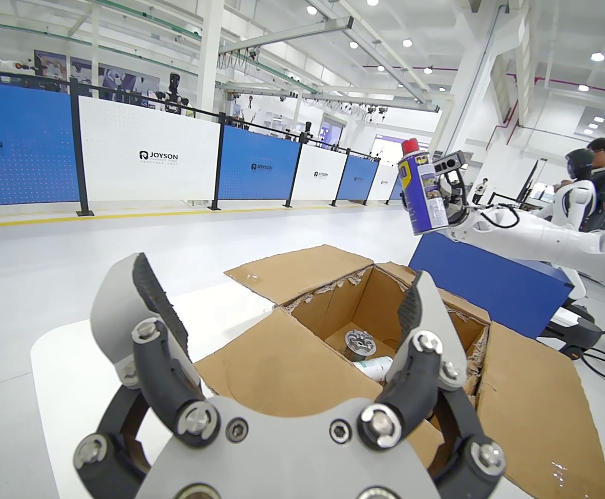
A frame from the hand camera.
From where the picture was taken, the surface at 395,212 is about 267.4 inches away.
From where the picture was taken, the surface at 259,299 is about 23.4 inches away.
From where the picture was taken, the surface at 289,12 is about 241.7 inches away.
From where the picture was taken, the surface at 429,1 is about 227.2 inches away.
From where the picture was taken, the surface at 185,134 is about 103.0 inches away.
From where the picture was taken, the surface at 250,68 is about 300.7 inches away.
